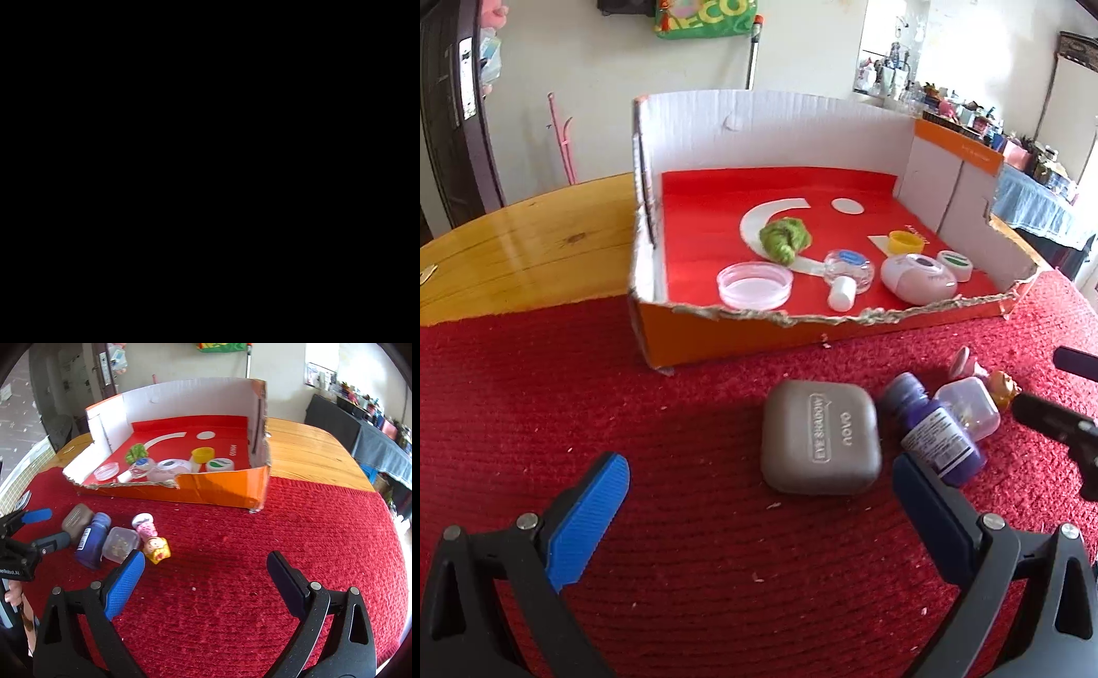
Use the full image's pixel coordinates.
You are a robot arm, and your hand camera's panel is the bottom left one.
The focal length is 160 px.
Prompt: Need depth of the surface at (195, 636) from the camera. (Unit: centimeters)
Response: 8.8

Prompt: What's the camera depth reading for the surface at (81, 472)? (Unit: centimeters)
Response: 20.5

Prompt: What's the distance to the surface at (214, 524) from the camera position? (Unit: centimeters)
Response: 15.2

